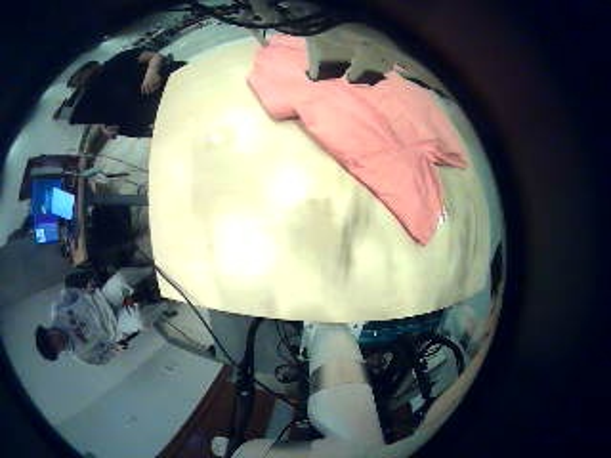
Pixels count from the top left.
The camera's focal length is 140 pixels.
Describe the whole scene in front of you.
A pink piece of fabric that looks like a garment lies on a pale tabletop, with gripper jaws reaching over it at the top edge. To the left there are people and a lit screen in the room beyond the table. Part of a light-coloured robot arm and some dark cables can be seen near the bottom.
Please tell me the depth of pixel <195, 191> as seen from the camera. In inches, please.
10.1 in
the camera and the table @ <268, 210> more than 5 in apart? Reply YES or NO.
YES
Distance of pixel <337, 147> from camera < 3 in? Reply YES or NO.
NO
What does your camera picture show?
It shows a wide, round fisheye view of a pink cloth item on a pale table, with people, a screen and robot equipment around it.
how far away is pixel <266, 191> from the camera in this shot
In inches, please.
8.5 in
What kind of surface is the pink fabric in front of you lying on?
It is lying on a smooth, pale cream-coloured tabletop.
